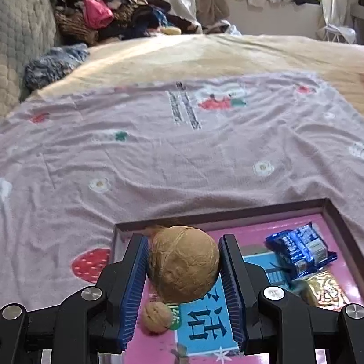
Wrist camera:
1. Before I do anything, I need to know how wide the larger round brown walnut at (183,264) is.
1.2 in
2. Tell me the distance from the viewpoint to the shallow rectangular tray at (349,248).
11.9 in
3. camera to the larger round brown walnut at (183,264) distance pls
4.1 in
4. Length of the straight line joining the larger round brown walnut at (183,264) and the lilac strawberry-print sheet at (146,155)?
15.5 in
